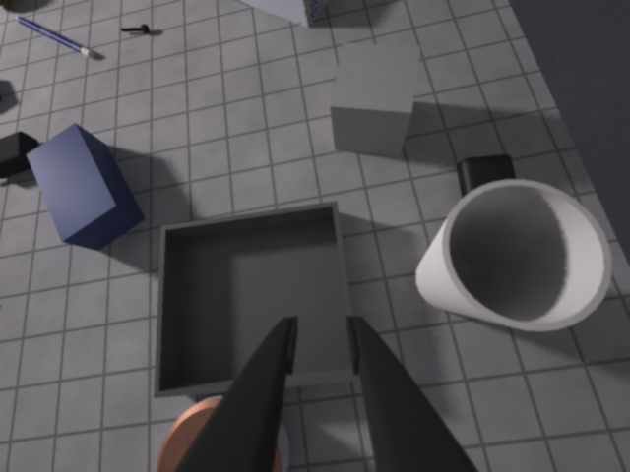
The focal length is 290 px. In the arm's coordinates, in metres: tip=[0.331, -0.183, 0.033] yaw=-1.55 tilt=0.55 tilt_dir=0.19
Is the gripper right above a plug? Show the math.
Plug: at (483, 171)
Where the gripper would land: (337, 319)
Error right in the image ≈ 0.120 m
Error up in the image ≈ 0.112 m
Image right, in the arm's axes = (cos(yaw), sin(yaw)) = (cos(-1.55), sin(-1.55)) = (0.021, -1.000)
Image up, in the arm's axes = (-sin(yaw), cos(yaw)) = (1.000, 0.021)
Move = error right × image right + error up × image up = 0.120 × (0.021, -1.000) + 0.112 × (1.000, 0.021) = (0.115, -0.118) m
New position = tip + move = (0.331, -0.183) + (0.115, -0.118) = (0.446, -0.301) m
Length of the move = √(0.115² + (-0.118)²) = 0.165 m
Lined up (within 0.02 m)? 0.165 ≥ 0.02, so no
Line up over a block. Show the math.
Block: at (84, 189)
Where the gripper would land: (337, 319)
Error right in the image ≈ -0.215 m
Error up in the image ≈ 0.112 m
Image right, in the arm's axes = (cos(yaw), sin(yaw)) = (cos(-1.55), sin(-1.55)) = (0.021, -1.000)
Image up, in the arm's axes = (-sin(yaw), cos(yaw)) = (1.000, 0.021)
Move = error right × image right + error up × image up = -0.215 × (0.021, -1.000) + 0.112 × (1.000, 0.021) = (0.107, 0.217) m
New position = tip + move = (0.331, -0.183) + (0.107, 0.217) = (0.438, 0.034) m
Length of the move = √(0.107² + 0.217²) = 0.242 m
Lined up before moving (within 0.02 m)? 0.242 ≥ 0.02, so no
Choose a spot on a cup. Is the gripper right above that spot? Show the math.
Cup: at (518, 258)
Where the gripper would land: (337, 319)
Error right in the image ≈ 0.112 m
Error up in the image ≈ 0.035 m
Image right, in the arm's axes = (cos(yaw), sin(yaw)) = (cos(-1.55), sin(-1.55)) = (0.021, -1.000)
Image up, in the arm's axes = (-sin(yaw), cos(yaw)) = (1.000, 0.021)
Move = error right × image right + error up × image up = 0.112 × (0.021, -1.000) + 0.035 × (1.000, 0.021) = (0.037, -0.111) m
New position = tip + move = (0.331, -0.183) + (0.037, -0.111) = (0.368, -0.294) m
Length of the move = √(0.037² + (-0.111)²) = 0.117 m
Lined up (within 0.02 m)? 0.117 ≥ 0.02, so no
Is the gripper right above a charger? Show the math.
Charger: at (16, 153)
Where the gripper would land: (337, 319)
Error right in the image ≈ -0.318 m
Error up in the image ≈ 0.166 m
Image right, in the arm's axes = (cos(yaw), sin(yaw)) = (cos(-1.55), sin(-1.55)) = (0.021, -1.000)
Image up, in the arm's axes = (-sin(yaw), cos(yaw)) = (1.000, 0.021)
Move = error right × image right + error up × image up = -0.318 × (0.021, -1.000) + 0.166 × (1.000, 0.021) = (0.159, 0.321) m
New position = tip + move = (0.331, -0.183) + (0.159, 0.321) = (0.490, 0.138) m
Length of the move = √(0.159² + 0.321²) = 0.358 m
Lined up (within 0.02 m)? 0.358 ≥ 0.02, so no
